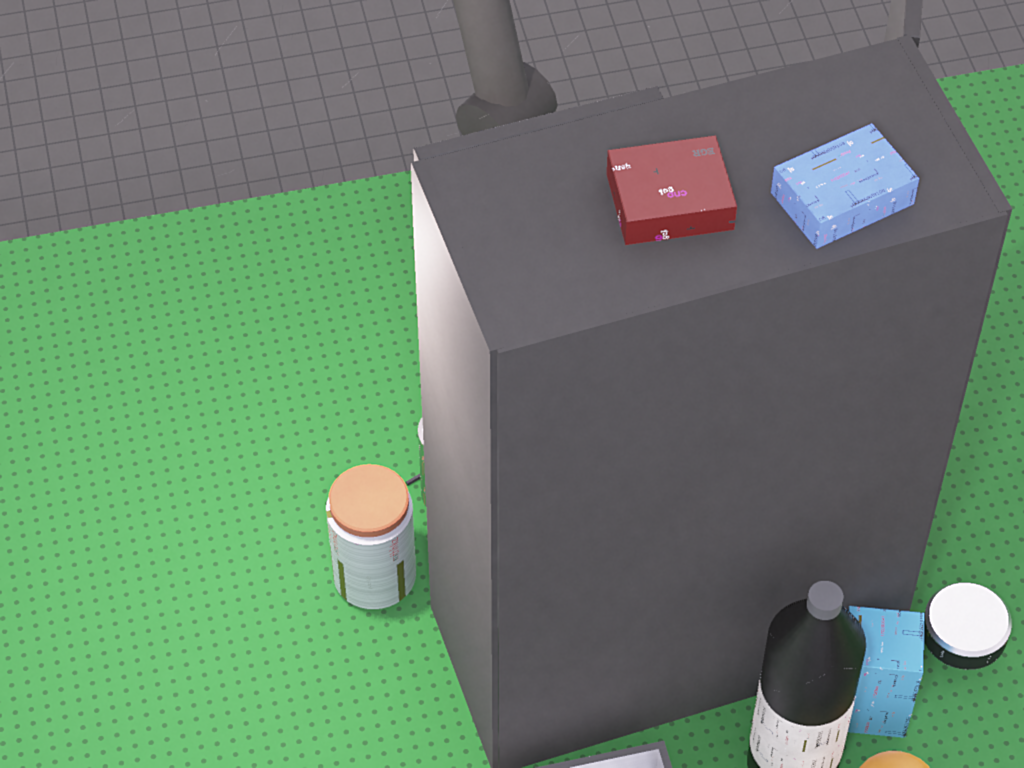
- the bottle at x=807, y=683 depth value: 7 feet
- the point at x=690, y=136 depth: 7 feet
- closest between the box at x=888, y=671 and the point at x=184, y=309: the box at x=888, y=671
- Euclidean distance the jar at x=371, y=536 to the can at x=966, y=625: 2 feet
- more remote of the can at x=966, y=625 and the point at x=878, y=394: the can at x=966, y=625
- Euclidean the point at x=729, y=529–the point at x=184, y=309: 3 feet
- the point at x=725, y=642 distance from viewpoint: 8 feet
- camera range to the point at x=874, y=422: 7 feet
